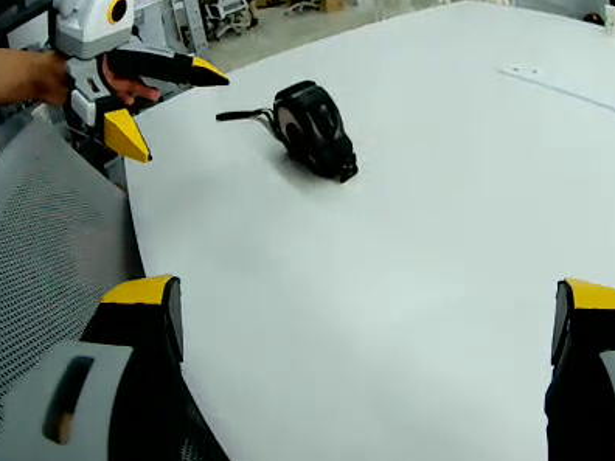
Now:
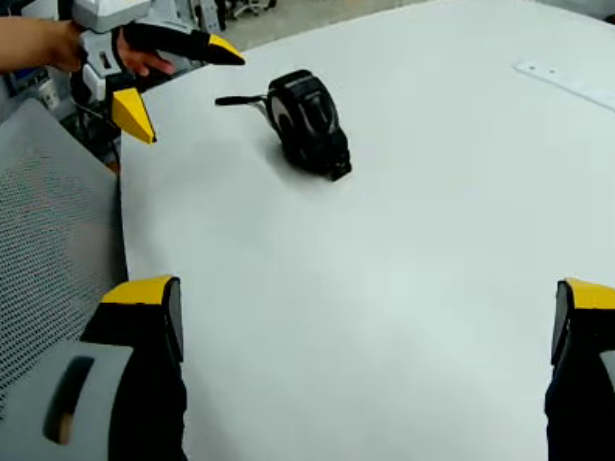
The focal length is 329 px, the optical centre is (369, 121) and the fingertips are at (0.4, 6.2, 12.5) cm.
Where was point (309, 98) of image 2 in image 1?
[316, 106]
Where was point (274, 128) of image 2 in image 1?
[278, 138]
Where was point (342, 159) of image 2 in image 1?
[349, 162]
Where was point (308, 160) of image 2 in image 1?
[317, 164]
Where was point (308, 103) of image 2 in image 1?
[315, 110]
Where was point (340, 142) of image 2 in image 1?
[346, 146]
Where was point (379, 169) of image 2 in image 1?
[383, 171]
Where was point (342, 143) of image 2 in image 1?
[347, 147]
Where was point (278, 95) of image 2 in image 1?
[285, 105]
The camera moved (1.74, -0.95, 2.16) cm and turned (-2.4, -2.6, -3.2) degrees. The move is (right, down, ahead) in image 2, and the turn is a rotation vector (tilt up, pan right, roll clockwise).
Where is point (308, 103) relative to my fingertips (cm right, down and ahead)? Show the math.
Match in image 1: (315, 110)
Lens distortion: small
With the camera's turn undone = (315, 110) rotated by (2.4, 2.6, 3.2) degrees = (331, 94)
Parallax in x = 331 - 308 = 23 px
Pixels from centre = 331 - 369 = -38 px
Depth = (focal length * move right - pixels from centre * move ahead) / parallax = (329 * 1.74 - (-38) * 2.16) / 23 = (572.46 - (-82.08)) / 23 = 654.54 / 23 = 28.5 cm
Right of the camera = (x - centre x) * depth / focal length = (308 - 369) * 28.5 / 329 = -5.3 cm
Down from the camera = (y - centre y) * depth / focal length = (103 - 121) * 28.5 / 329 = -1.6 cm
From the fingertips = (right, down, depth) - fingertips = (-5.3, -1.6, 28.5) - (0.4, 6.2, 12.5) = (-5.7, -7.8, 16.0) cm
Between the fingers? no
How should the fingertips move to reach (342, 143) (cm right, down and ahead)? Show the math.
Match in image 1: (347, 147)
Lens distortion: small
With the camera's turn undone = (347, 147) rotated by (2.4, 2.6, 3.2) degrees = (361, 132)
Parallax in x = 361 - 342 = 19 px
Pixels from centre = 361 - 369 = -8 px
Depth = (focal length * move right - pixels from centre * move ahead) / parallax = (329 * 1.74 - (-8) * 2.16) / 19 = (572.46 - (-17.28)) / 19 = 589.74 / 19 = 31.0 cm
Right of the camera = (x - centre x) * depth / focal length = (342 - 369) * 31.0 / 329 = -2.5 cm
Down from the camera = (y - centre y) * depth / focal length = (143 - 121) * 31.0 / 329 = 2.1 cm
From the fingertips = (right, down, depth) - fingertips = (-2.5, 2.1, 31.0) - (0.4, 6.2, 12.5) = (-2.9, -4.1, 18.5) cm
Between the fingers? no
